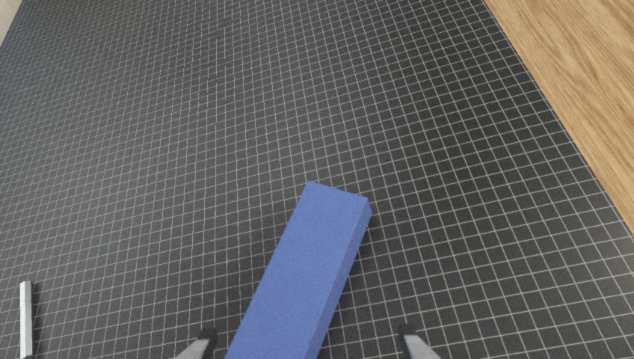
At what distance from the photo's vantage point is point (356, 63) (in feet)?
1.233

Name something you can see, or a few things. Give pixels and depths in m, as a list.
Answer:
- block (303, 277): 0.246 m

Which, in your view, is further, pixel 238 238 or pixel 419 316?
pixel 238 238

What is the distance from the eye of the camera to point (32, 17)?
0.625 meters

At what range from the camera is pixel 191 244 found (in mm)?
322

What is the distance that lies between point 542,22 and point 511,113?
1377 millimetres

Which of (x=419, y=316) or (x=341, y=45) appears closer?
(x=419, y=316)

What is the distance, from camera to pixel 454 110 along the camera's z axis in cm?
31.8

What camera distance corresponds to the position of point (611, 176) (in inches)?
40.45

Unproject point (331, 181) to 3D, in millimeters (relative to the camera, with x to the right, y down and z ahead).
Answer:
(13, 2, 316)

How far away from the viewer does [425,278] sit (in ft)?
0.845

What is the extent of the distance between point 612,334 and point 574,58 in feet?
4.488

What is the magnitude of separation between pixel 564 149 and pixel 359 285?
0.636 feet

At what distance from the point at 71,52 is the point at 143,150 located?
28.0 cm

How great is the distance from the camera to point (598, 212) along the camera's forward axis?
249 millimetres

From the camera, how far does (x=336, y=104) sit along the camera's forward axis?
35.6cm

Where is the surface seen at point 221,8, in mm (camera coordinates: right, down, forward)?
(-134, -240, 488)
